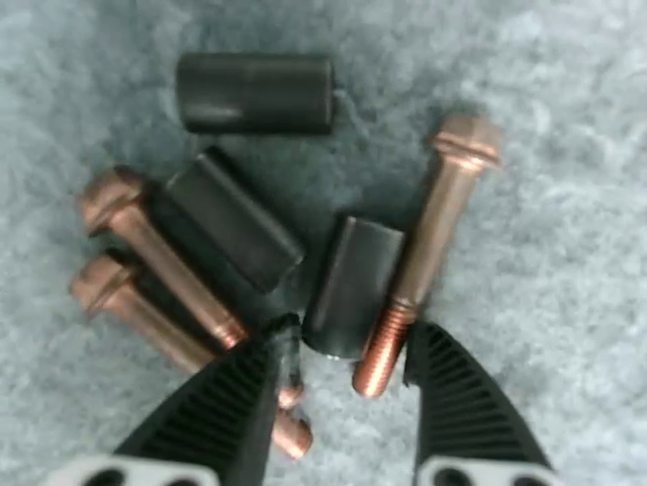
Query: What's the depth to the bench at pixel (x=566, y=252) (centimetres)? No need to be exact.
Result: 12 centimetres.
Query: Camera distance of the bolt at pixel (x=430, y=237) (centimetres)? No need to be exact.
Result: 11 centimetres.
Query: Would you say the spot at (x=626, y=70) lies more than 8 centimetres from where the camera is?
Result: Yes.
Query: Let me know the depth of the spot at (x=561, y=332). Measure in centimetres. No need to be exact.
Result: 12 centimetres.
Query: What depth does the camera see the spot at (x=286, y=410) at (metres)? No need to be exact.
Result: 0.13 metres.
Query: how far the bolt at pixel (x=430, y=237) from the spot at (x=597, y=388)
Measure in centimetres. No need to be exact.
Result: 6 centimetres.
